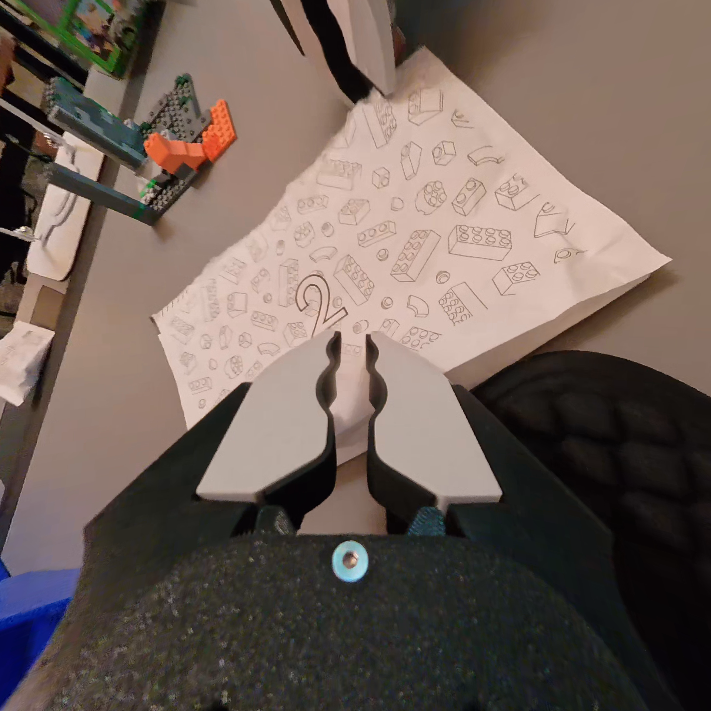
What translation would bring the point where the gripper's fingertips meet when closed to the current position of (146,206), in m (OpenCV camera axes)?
(-0.200, -0.134, 0.143)

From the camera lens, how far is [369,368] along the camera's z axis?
0.120 metres

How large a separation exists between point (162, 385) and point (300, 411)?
0.227 meters

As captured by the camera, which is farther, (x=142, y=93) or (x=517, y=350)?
(x=142, y=93)

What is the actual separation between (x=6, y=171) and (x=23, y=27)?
18.83 inches

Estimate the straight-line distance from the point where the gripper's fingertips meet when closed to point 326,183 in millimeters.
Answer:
115

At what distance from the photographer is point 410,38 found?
18.3cm

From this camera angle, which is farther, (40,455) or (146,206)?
(40,455)

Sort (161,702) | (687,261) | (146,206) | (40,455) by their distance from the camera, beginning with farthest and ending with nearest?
(40,455) → (146,206) → (687,261) → (161,702)

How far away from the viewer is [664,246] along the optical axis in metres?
0.115

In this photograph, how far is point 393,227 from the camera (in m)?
0.166

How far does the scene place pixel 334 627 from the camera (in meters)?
0.042

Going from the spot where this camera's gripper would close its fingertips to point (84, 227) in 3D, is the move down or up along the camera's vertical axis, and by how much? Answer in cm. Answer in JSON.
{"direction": "up", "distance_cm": 15.2}

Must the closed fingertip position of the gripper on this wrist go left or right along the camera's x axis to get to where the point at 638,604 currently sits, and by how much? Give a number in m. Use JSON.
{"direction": "right", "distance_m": 0.087}

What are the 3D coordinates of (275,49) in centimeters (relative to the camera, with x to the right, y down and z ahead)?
(-6.5, -25.1, 24.4)

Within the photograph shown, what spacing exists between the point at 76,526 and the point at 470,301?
0.399 meters

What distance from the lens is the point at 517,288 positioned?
0.435 ft

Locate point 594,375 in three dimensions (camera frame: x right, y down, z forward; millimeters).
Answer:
(85, 7, 106)

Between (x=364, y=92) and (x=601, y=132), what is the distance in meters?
0.125

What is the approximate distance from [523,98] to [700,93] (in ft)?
0.212

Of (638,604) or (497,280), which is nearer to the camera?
(638,604)

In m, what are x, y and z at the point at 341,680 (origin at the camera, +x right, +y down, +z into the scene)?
(-0.002, 0.041, 0.038)

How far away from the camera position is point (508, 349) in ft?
0.435

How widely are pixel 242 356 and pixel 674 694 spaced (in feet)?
0.750

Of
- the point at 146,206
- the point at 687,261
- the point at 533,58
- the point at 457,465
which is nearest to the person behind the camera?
the point at 457,465

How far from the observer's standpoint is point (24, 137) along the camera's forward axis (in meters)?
1.102

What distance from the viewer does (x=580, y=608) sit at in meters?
0.047
